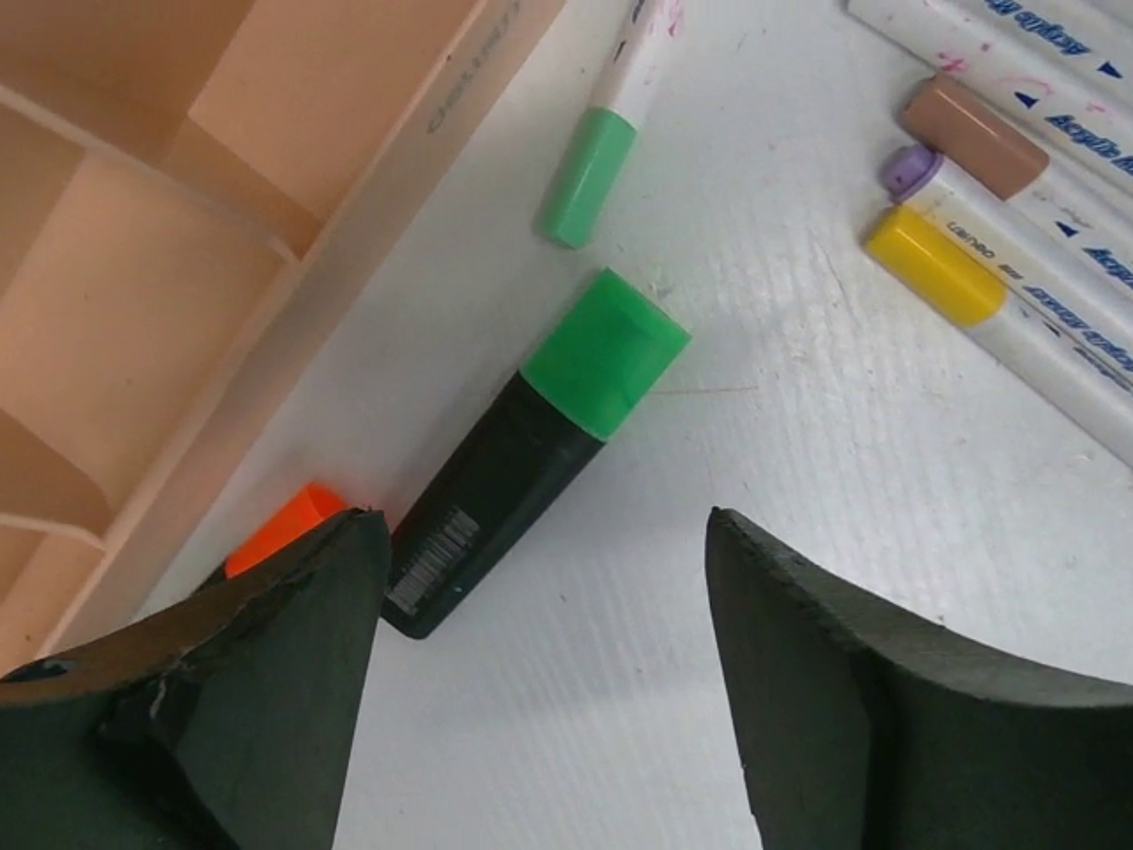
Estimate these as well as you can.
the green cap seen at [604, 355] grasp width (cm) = 3
